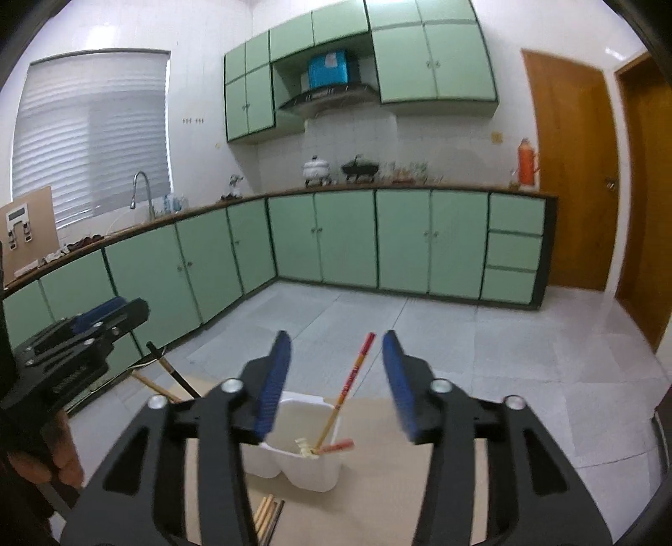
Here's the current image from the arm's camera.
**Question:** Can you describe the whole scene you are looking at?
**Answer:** You are in a bright kitchen with pale green cabinets, white tiled walls and a light grey tiled floor. Wooden doors stand on the right, and a window with closed blinds is on the left. In the foreground, gripper jaws with blue pads are over a beige surface holding white containers and thin sticks, and another gripper device is held by a hand on the left.

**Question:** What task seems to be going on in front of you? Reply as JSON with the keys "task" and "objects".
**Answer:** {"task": "sorting chopstick-like sticks into white containers", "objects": ["thin sticks", "white containers"]}

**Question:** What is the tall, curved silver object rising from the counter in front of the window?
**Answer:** It is a kitchen faucet.

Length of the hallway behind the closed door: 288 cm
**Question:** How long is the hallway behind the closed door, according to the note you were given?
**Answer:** The hallway is 288 cm long.

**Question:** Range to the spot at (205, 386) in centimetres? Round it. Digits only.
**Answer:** 42

